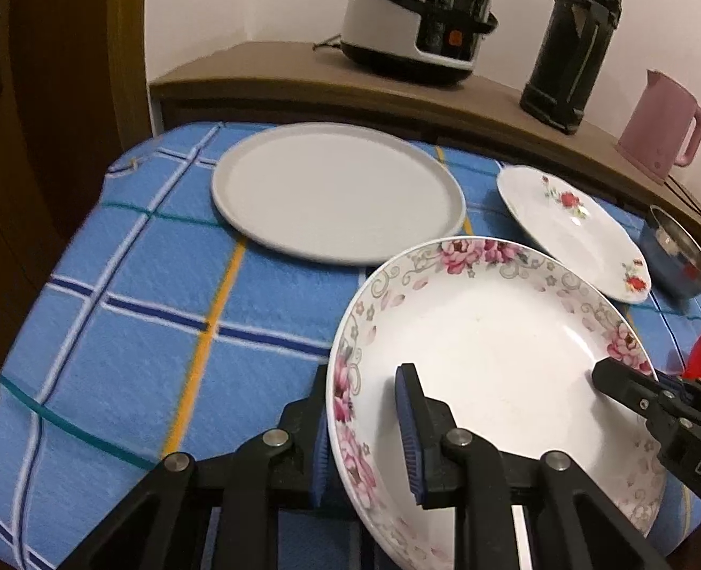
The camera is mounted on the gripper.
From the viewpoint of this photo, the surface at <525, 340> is 155 millimetres away.
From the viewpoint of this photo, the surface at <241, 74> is 332 millimetres away.
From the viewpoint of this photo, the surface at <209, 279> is 177 millimetres away.
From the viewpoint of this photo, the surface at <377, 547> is 98 millimetres away.
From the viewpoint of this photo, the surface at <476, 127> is 350 millimetres away.
